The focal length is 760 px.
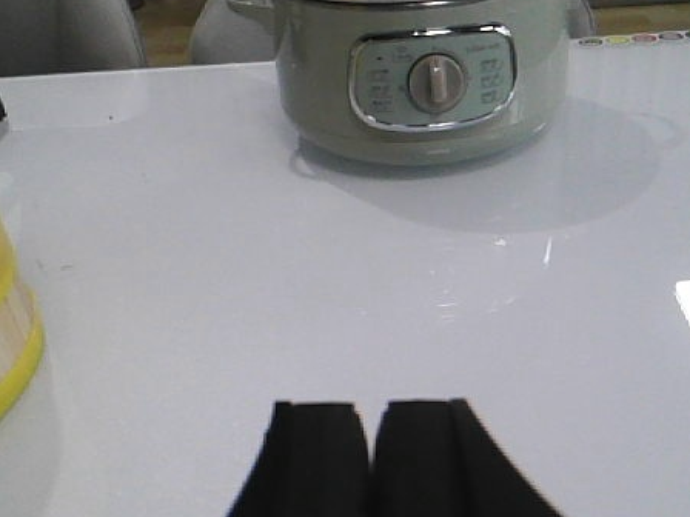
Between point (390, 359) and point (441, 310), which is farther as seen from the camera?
point (441, 310)

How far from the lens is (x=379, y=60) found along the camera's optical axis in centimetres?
53.2

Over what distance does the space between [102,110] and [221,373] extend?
17.60 inches

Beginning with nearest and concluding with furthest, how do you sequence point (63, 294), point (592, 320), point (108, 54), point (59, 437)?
point (59, 437), point (592, 320), point (63, 294), point (108, 54)

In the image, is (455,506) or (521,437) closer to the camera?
(455,506)

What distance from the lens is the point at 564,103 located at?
693 mm

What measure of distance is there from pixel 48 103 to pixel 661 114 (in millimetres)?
603

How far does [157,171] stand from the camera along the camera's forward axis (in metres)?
0.651

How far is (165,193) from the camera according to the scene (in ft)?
2.027

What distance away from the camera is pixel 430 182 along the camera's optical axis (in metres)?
0.592

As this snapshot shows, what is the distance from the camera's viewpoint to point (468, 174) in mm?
596

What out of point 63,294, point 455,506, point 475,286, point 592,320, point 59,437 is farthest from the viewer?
point 63,294

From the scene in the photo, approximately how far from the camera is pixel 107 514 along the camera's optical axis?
1.168ft

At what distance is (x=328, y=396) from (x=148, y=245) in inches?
8.57

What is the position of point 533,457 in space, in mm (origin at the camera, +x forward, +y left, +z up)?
(357, -89, -94)

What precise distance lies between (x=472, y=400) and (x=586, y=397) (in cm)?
5.8

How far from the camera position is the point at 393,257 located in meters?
0.505

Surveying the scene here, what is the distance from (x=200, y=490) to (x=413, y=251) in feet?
0.715

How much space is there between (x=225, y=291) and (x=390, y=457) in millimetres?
399

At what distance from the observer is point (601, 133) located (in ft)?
2.099

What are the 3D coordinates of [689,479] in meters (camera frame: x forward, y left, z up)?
(0.341, -0.155, -0.099)

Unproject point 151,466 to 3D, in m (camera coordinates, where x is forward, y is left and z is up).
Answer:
(0.377, 0.095, -0.102)

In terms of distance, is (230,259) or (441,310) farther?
(230,259)
